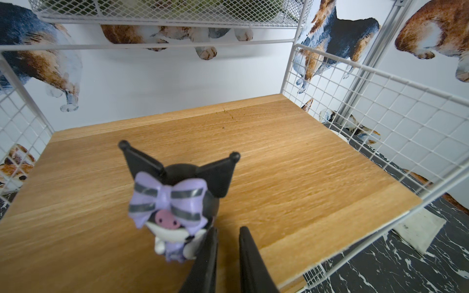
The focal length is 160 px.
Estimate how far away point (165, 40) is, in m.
0.337
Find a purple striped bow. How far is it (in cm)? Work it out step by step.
Position in the image: (154, 202)
Endpoints: (131, 199), (202, 207)
Apparent size = √((202 - 131)² + (207 - 199)²) = 71 px
Real size ≈ 2.8 cm
Depth = focal length × real size / apparent size = 160 × 2.8 / 71 = 6.3 cm
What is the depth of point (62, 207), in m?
0.113
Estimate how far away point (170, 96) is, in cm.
40.8
